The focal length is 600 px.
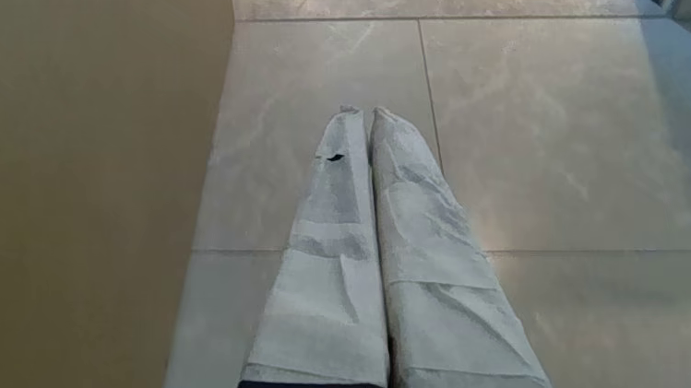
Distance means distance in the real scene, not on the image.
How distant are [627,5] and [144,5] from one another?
3.636ft

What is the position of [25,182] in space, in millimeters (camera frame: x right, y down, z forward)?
(-235, -8, 426)

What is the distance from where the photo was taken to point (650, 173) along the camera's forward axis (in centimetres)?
102.6

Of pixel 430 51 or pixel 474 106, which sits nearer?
pixel 474 106

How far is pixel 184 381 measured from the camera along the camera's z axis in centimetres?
78.0

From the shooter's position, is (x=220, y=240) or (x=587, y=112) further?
(x=587, y=112)

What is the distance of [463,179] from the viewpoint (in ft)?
3.318

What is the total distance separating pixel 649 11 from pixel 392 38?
0.580 m

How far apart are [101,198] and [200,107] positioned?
0.434m

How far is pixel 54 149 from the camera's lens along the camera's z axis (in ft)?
1.548

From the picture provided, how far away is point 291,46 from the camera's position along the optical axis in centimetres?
125.0

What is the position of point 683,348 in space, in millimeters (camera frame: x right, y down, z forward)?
(442, 202, 825)

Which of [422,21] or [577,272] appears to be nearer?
[577,272]

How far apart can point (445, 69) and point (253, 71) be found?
0.385 metres

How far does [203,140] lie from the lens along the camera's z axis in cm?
99.8

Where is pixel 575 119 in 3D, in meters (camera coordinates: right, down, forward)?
(0.417, -0.138, 1.112)

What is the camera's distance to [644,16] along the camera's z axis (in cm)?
132.5

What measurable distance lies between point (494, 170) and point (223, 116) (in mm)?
497

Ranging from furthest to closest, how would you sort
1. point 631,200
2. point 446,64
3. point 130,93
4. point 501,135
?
point 446,64 → point 501,135 → point 631,200 → point 130,93

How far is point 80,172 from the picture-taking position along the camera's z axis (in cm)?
52.0

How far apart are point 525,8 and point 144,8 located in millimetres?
935

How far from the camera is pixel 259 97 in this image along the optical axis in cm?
114.4

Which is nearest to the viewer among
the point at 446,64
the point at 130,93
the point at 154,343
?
the point at 130,93
